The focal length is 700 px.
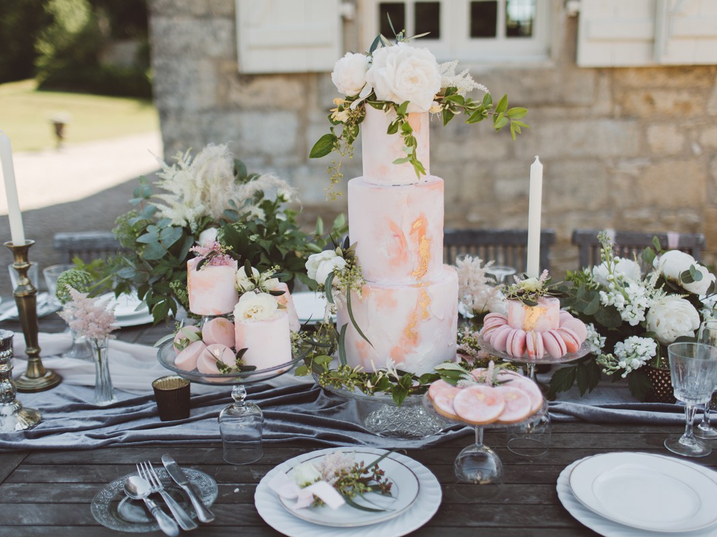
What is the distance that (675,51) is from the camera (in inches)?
143

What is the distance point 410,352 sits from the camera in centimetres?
143

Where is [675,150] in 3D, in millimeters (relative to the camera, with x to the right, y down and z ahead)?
(1762, -655, 3883)

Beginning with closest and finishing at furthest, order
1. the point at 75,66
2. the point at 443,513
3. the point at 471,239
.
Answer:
the point at 443,513, the point at 471,239, the point at 75,66

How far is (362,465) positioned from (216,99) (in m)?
3.07

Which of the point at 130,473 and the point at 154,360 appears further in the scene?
the point at 154,360

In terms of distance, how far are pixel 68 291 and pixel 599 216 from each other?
120 inches

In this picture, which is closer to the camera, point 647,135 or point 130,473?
point 130,473

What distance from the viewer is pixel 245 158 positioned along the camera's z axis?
3968 millimetres

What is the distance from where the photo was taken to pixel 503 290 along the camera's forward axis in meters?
1.47

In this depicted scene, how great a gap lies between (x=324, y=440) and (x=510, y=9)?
10.8 feet

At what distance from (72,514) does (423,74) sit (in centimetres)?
99

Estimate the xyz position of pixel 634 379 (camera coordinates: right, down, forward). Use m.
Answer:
(0.62, 0.25, 1.58)

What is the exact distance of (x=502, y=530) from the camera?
113cm

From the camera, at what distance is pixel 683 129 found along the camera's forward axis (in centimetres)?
385

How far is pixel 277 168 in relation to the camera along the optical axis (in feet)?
13.1

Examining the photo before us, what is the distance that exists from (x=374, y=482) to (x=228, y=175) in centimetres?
93

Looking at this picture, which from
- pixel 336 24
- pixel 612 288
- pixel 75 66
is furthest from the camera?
pixel 75 66

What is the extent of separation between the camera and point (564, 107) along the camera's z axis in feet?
12.6

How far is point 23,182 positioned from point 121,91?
7619 mm

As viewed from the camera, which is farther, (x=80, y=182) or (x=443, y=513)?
(x=80, y=182)

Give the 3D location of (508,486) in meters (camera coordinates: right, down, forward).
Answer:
(0.27, 0.39, 1.26)

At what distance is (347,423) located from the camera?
1.52 meters
